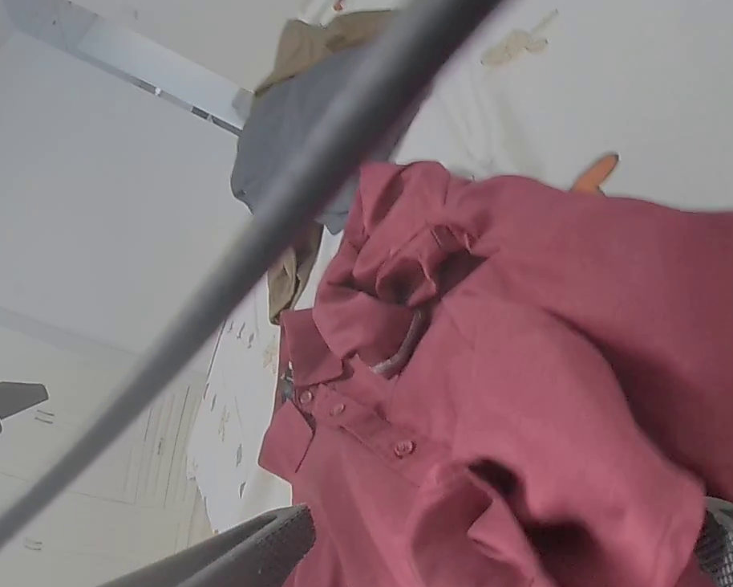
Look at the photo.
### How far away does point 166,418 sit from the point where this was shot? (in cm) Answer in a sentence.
From the viewpoint of this photo, point 166,418 is 265.0 centimetres away.

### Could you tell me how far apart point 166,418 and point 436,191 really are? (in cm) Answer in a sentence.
The estimated distance from point 436,191 to point 166,418 is 287.7 centimetres.

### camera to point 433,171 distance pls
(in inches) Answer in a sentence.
Point 433,171 is at a depth of 11.4 inches.

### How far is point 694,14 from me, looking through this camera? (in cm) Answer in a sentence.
The z-distance from the camera to point 694,14 is 16.7 centimetres.

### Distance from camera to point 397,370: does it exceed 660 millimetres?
No

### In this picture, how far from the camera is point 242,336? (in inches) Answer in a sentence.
In camera coordinates, point 242,336 has a depth of 33.8 inches.

